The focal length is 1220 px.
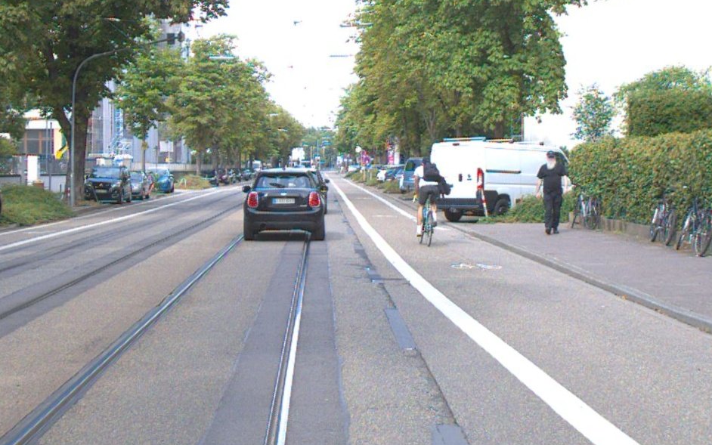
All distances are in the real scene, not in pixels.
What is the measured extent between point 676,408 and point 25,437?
4.08 metres

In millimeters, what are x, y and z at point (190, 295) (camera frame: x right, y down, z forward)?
(-2005, 833, 14720)

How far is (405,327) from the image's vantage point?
11.9 metres

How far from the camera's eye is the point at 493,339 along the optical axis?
11.1 m

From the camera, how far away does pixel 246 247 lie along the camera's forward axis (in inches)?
919

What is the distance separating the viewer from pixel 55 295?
580 inches

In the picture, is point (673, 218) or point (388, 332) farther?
point (673, 218)

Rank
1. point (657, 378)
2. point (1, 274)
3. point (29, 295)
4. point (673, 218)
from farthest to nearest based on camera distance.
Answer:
point (673, 218)
point (1, 274)
point (29, 295)
point (657, 378)

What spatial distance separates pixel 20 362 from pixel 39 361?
146 mm

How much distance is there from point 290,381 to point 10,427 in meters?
2.33

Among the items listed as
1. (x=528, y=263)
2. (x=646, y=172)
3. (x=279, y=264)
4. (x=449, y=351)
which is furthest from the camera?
(x=646, y=172)

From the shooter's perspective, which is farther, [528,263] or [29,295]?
[528,263]

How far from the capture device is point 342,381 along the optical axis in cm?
881

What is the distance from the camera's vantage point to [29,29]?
37.2m

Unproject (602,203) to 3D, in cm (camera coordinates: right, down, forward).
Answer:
(561, -43, 2827)

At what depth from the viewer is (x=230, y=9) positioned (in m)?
51.5

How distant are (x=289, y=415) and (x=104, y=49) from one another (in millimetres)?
40947

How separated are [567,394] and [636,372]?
112cm

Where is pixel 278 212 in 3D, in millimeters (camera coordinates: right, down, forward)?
(-1553, -189, 24433)

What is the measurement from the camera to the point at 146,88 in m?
64.7

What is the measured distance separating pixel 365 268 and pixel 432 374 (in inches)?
383

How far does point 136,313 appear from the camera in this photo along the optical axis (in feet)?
42.2

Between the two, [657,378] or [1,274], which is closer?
[657,378]
